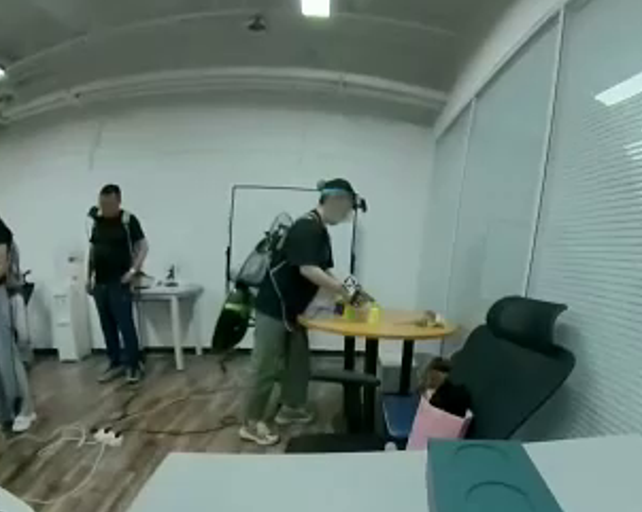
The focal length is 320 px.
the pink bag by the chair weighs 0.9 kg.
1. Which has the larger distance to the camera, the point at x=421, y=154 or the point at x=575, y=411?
point at x=421, y=154
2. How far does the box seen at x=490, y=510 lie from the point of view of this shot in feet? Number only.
0.8
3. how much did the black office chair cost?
can't tell from the photo
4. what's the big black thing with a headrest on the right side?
an office chair
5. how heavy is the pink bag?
0.9 kg
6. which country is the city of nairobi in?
kenya
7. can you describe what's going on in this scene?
it's an indoor room with white walls, a wood-look floor and glass panels along one side. someone wearing a cap and a backpack is leaning over a round table and handling things on it, while another person in dark clothes stands further back. cables are strewn over the floor and there's a pale table in the foreground.
